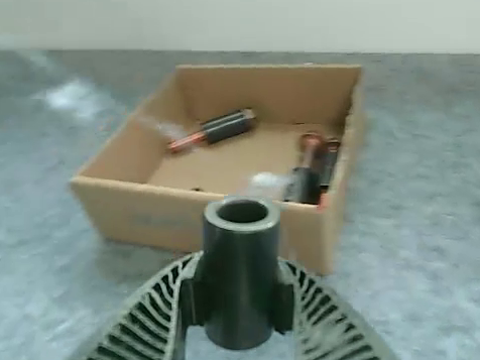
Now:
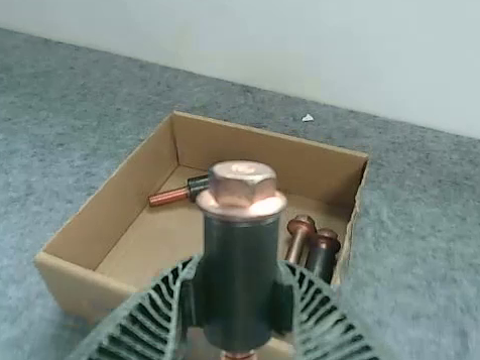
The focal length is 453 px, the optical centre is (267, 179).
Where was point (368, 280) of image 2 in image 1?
[380, 177]
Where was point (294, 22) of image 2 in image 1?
out of view
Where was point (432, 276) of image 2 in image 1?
[442, 166]
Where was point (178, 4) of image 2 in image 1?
out of view
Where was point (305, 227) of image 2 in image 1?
[314, 140]
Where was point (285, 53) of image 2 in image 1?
[279, 11]
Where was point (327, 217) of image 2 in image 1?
[335, 136]
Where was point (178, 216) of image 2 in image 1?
[198, 156]
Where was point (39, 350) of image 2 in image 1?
[85, 272]
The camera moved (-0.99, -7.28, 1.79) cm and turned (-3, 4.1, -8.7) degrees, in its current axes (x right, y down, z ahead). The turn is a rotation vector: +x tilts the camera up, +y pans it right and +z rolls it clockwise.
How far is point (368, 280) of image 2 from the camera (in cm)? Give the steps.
Match in image 1: (380, 177)
Lens distortion: small
Without the rotation = (380, 177) rotated by (3, -4.1, 8.7) degrees = (347, 168)
Disparity in y = 168 - 280 = -112 px
Pixels from centre = 168 - 179 = -11 px
Depth = (focal length * move down - pixels from centre * move ahead) / disparity = (453 * (-7.28) - (-11) * 1.79) / (-112) = (-3297.84 - (-19.69)) / (-112) = -3278.15 / (-112) = 29.3 cm
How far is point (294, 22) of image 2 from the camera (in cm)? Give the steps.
Match in image 1: out of view, so can't triangulate
Depth by eye ≈ 41.1 cm
